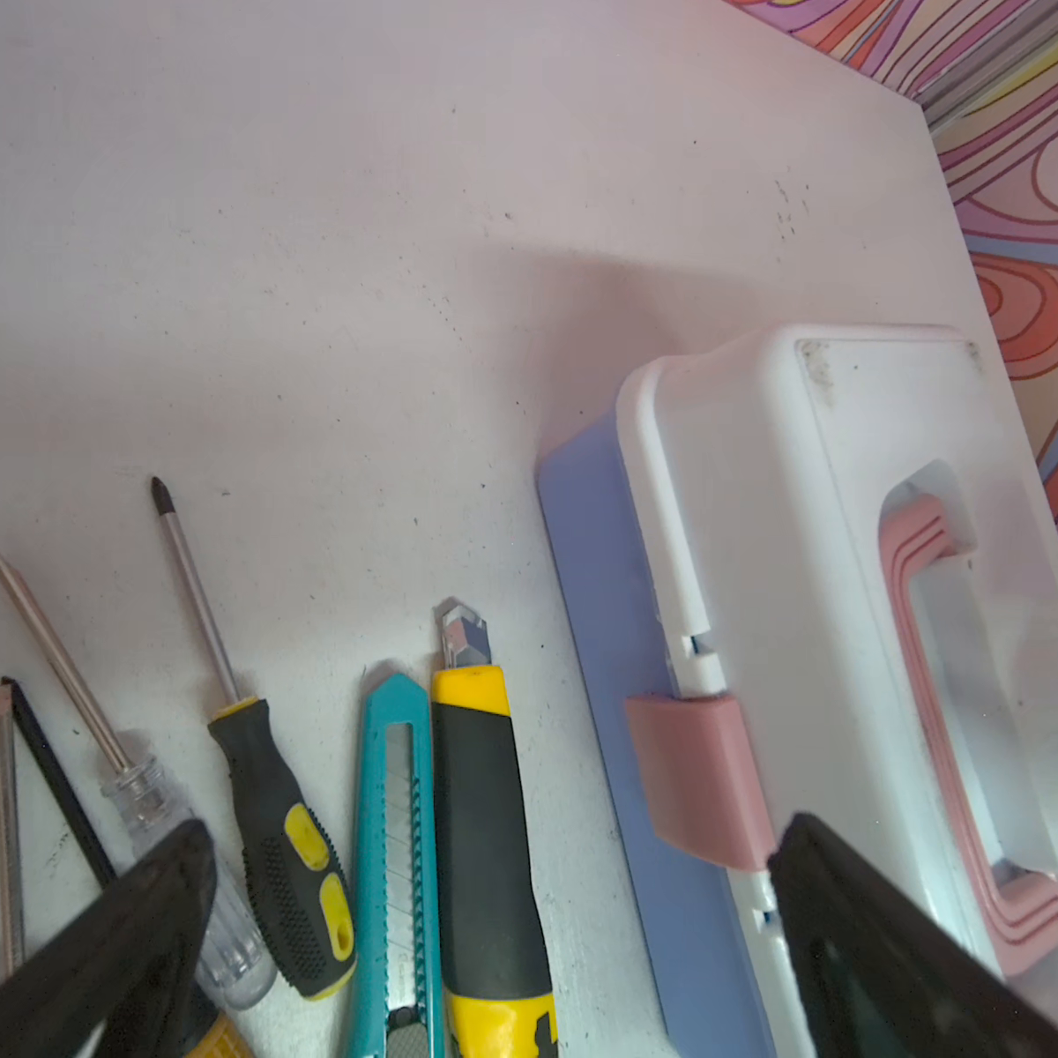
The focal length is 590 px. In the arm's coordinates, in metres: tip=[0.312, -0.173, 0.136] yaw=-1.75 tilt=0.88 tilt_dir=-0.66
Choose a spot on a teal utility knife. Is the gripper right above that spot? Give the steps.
Teal utility knife: at (394, 1008)
Where the gripper would land: (304, 781)
Error right in the image ≈ 0.031 m
Error up in the image ≈ -0.065 m
Image right, in the arm's axes = (cos(yaw), sin(yaw)) = (cos(-1.75), sin(-1.75)) = (-0.178, -0.984)
Image up, in the arm's axes = (-sin(yaw), cos(yaw)) = (0.984, -0.178)
Move = error right × image right + error up × image up = 0.031 × (-0.178, -0.984) + (-0.065) × (0.984, -0.178) = (-0.069, -0.019) m
Target = tip + move = (0.312, -0.173) + (-0.069, -0.019) = (0.243, -0.192) m
Length of the move = √((-0.069)² + (-0.019)²) = 0.072 m
Lined up (within 0.02 m)? 0.072 ≥ 0.02, so no
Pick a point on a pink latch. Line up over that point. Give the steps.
Pink latch: at (700, 780)
Where the gripper would land: (304, 781)
Error right in the image ≈ 0.106 m
Error up in the image ≈ 0.001 m
Image right, in the arm's axes = (cos(yaw), sin(yaw)) = (cos(-1.75), sin(-1.75)) = (-0.178, -0.984)
Image up, in the arm's axes = (-sin(yaw), cos(yaw)) = (0.984, -0.178)
Move = error right × image right + error up × image up = 0.106 × (-0.178, -0.984) + 0.001 × (0.984, -0.178) = (-0.018, -0.104) m
Target = tip + move = (0.312, -0.173) + (-0.018, -0.104) = (0.294, -0.277) m
Length of the move = √((-0.018)² + (-0.104)²) = 0.106 m
Lined up to begin with (within 0.02 m)? 0.106 ≥ 0.02, so no
